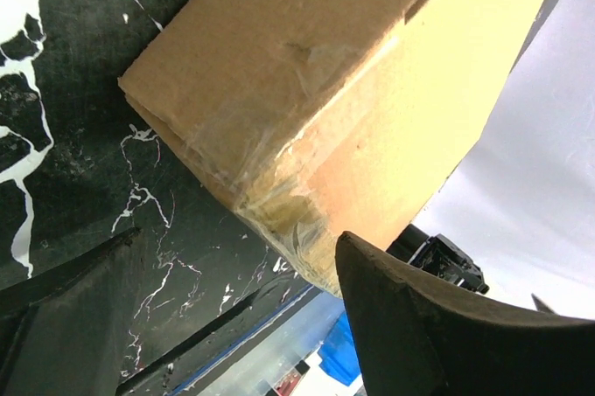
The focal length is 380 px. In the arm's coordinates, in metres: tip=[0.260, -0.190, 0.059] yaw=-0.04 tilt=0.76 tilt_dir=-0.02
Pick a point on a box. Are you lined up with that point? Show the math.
Box: pixel (315, 83)
Spot straight below the gripper: (173, 177)
Offset right in the picture ~ 0.011 m
Offset up in the picture ~ 0.072 m
Picture right, in the arm's axes = (cos(yaw), sin(yaw)) = (cos(-0.04), sin(-0.04)) = (0.999, -0.040)
Picture up, in the arm's axes = (-sin(yaw), cos(yaw)) = (0.040, 0.999)
Move = offset right * picture right + offset up * picture up = 0.011 * (0.999, -0.040) + 0.072 * (0.040, 0.999) = (0.014, 0.071) m
Target = tip + move = (0.260, -0.190) + (0.014, 0.071) = (0.274, -0.119) m
Distance to move = sqrt(0.014**2 + 0.071**2) = 0.072 m
Lined up (within 0.02 m)? 0.072 >= 0.02, so no
